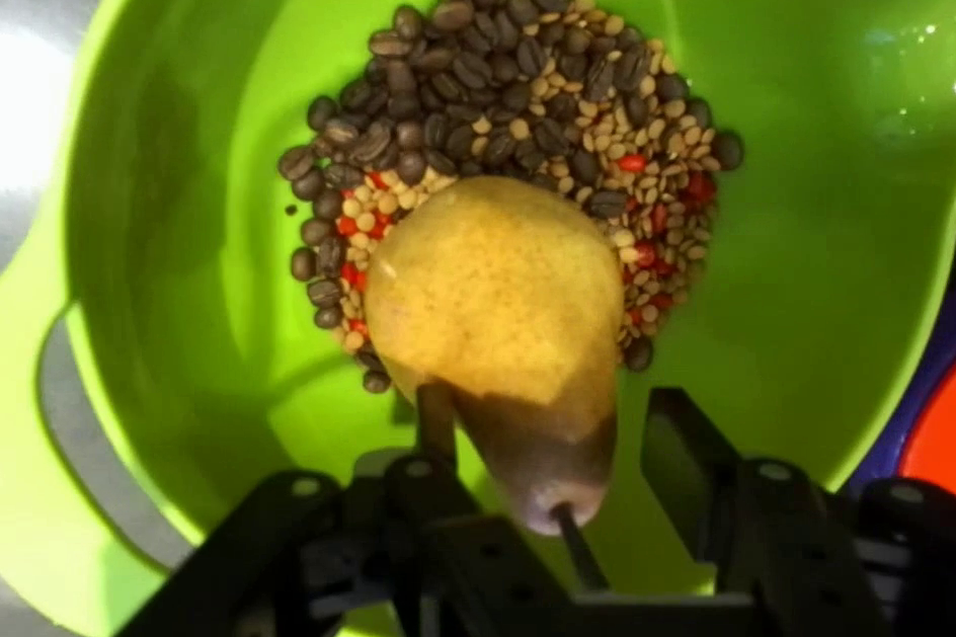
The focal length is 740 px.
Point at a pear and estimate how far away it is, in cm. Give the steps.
Location: (497, 297)
Opposite edges: (376, 347), (619, 361)
Size in the image = sqrt((619 - 376)**2 + (361 - 347)**2) = 243 px
Actual size ~ 5.9 cm
Distance from the camera = focal length * actual size / size in the image = 740 * 5.9 / 243 = 18.0 cm
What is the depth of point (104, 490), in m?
0.245
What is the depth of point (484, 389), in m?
0.169
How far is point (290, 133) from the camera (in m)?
0.207
